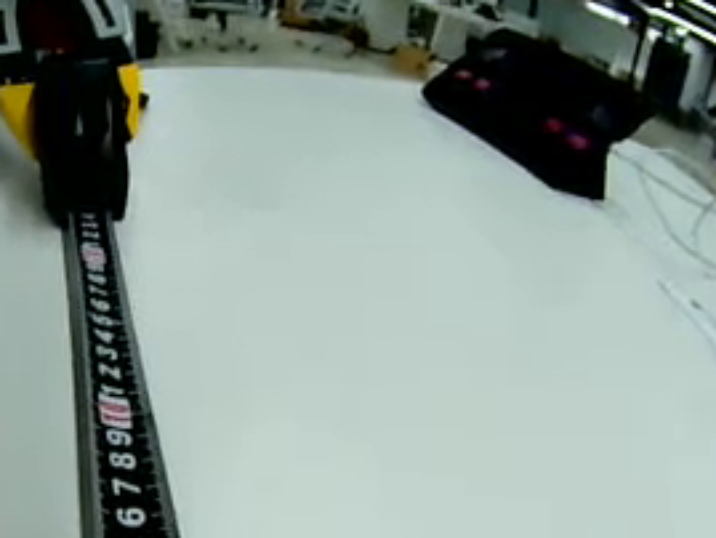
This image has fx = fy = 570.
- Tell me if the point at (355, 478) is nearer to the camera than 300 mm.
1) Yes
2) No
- 1
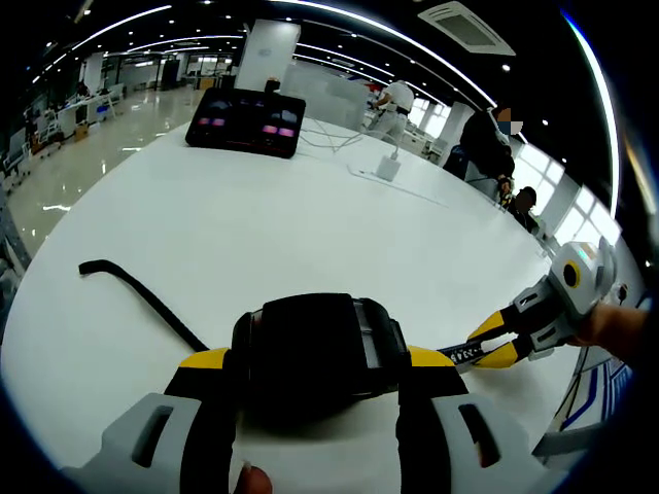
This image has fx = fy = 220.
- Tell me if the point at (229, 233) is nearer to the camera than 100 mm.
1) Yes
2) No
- 2
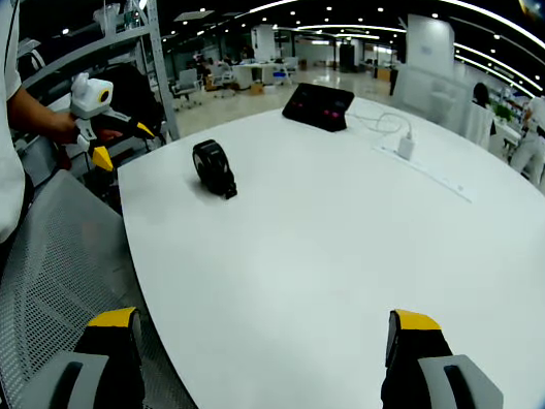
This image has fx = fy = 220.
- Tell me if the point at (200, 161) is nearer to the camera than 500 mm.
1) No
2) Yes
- 2
